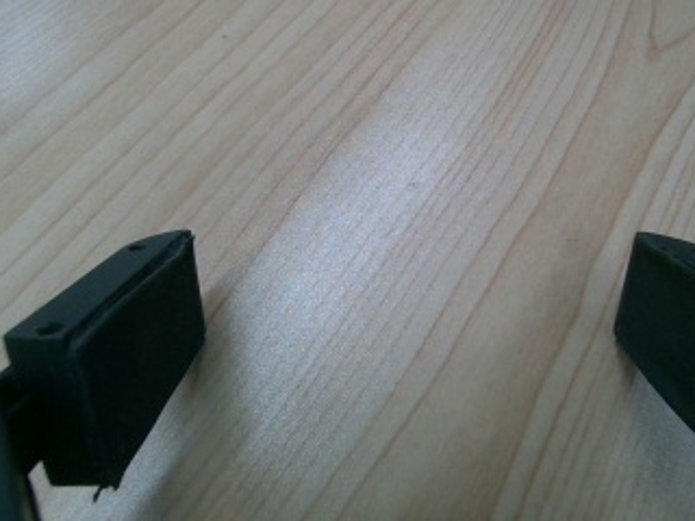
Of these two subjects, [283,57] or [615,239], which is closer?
[615,239]

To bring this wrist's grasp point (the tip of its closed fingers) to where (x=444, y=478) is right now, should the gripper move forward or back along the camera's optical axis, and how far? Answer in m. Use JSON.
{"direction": "back", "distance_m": 0.021}

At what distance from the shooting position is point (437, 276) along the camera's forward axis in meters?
0.106

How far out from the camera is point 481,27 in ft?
0.450

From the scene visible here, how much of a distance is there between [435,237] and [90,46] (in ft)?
0.368

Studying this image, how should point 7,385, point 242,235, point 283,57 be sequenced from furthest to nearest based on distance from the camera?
point 283,57 > point 242,235 > point 7,385

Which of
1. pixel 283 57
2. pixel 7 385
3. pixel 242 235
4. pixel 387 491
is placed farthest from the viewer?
pixel 283 57

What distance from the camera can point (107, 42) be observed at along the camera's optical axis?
13.9 cm

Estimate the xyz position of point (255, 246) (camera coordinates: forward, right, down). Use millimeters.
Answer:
(111, -21, -3)

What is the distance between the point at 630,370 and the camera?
0.096m

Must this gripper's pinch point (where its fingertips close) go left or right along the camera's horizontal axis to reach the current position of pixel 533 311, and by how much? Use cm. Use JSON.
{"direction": "right", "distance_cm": 2.4}

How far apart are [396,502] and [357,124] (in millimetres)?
89

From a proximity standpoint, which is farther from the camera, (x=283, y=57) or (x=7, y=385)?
(x=283, y=57)

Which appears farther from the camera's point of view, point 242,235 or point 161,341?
point 242,235

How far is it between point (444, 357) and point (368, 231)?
3.4 cm

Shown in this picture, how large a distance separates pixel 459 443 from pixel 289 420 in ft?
0.112

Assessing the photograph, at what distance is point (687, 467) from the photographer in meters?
0.088

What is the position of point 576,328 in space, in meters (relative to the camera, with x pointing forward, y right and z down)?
(0.100, 0.050, 0.015)

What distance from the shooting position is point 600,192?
0.371 ft

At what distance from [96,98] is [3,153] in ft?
0.086

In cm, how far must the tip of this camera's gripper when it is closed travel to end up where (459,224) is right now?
1.4

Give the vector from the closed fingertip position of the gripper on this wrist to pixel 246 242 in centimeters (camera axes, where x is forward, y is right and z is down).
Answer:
(0.1, -4.1, -0.6)

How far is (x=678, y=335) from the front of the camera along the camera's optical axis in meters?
0.073

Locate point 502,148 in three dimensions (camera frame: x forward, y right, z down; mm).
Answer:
(119, 40, -29)

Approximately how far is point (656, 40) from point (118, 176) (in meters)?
0.155

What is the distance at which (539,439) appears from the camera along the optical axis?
0.300 feet

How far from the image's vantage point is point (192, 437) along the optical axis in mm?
96
